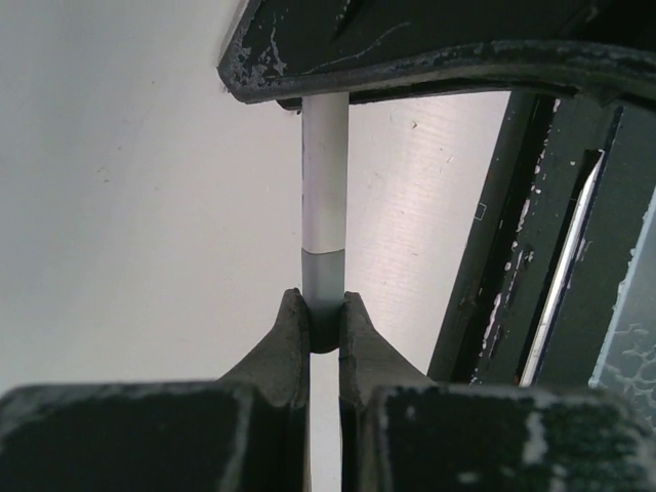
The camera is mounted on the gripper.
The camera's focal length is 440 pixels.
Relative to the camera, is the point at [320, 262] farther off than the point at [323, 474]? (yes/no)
yes
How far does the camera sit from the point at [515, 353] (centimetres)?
The camera is 37.1 cm from the point at [515, 353].
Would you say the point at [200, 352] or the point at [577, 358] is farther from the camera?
That's the point at [577, 358].
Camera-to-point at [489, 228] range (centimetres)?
I'd estimate 35.1 cm.
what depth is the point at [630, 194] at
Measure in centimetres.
Depth: 37.2 cm.
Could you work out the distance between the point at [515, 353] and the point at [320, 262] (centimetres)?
Looks like 31.2 cm.
